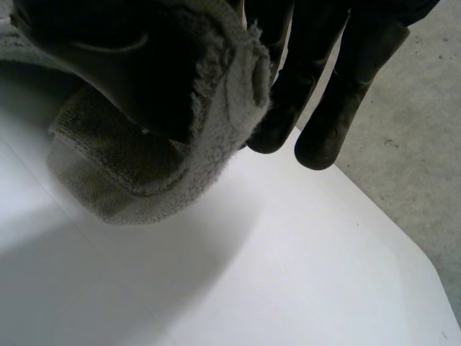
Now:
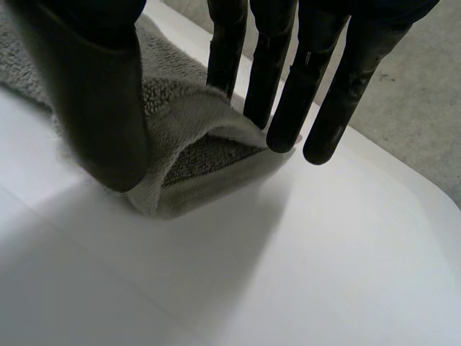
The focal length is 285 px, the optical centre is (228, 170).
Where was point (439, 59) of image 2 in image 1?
[440, 136]
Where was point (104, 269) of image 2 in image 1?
[123, 288]
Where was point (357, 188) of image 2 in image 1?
[341, 245]
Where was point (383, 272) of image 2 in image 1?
[344, 328]
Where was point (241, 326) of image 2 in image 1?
out of view
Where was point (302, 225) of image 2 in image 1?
[282, 274]
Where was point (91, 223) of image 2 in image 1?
[118, 249]
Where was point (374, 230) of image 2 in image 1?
[346, 288]
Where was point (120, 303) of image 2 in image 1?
[131, 317]
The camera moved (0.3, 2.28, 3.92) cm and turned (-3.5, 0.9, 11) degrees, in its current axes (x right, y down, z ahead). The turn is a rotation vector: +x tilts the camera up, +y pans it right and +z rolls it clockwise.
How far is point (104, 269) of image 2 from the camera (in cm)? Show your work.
Same point in image 1: (123, 288)
Lens distortion: small
With the camera's turn undone = (123, 288) rotated by (3.5, -0.9, -11) degrees = (143, 286)
Disparity in x = 143 - 104 = 39 px
Pixels from centre = 143 - 228 = -85 px
Depth = (focal length * move right - pixels from centre * move ahead) / disparity = (285 * 0.3 - (-85) * 3.92) / 39 = (85.5 - (-333.2)) / 39 = 418.7 / 39 = 10.7 cm
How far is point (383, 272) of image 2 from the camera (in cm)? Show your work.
Same point in image 1: (344, 328)
Lens distortion: small
With the camera's turn undone = (344, 328) rotated by (3.5, -0.9, -11) degrees = (361, 282)
Disparity in x = 361 - 383 = -22 px
Pixels from centre = 361 - 228 = 133 px
Depth = (focal length * move right - pixels from centre * move ahead) / disparity = (285 * 0.3 - 133 * 3.92) / (-22) = (85.5 - 521.36) / (-22) = -435.86 / (-22) = 19.8 cm
